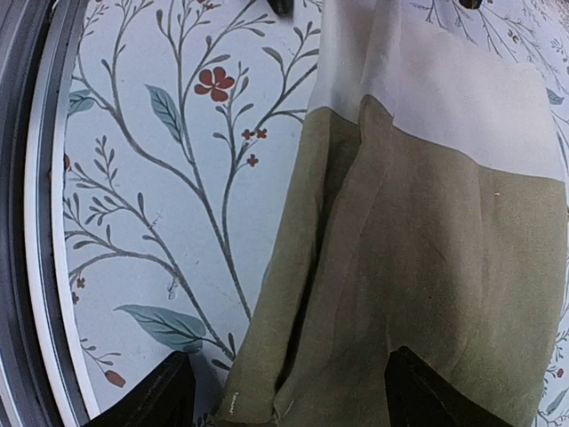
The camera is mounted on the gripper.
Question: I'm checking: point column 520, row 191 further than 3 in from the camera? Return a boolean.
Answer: True

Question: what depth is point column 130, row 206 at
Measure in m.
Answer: 0.100 m.

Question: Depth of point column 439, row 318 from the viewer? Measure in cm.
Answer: 9.9 cm.

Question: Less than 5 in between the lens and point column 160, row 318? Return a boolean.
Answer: True

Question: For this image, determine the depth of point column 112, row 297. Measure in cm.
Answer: 9.4 cm.

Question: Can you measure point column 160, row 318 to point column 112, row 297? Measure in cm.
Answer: 2.0 cm.

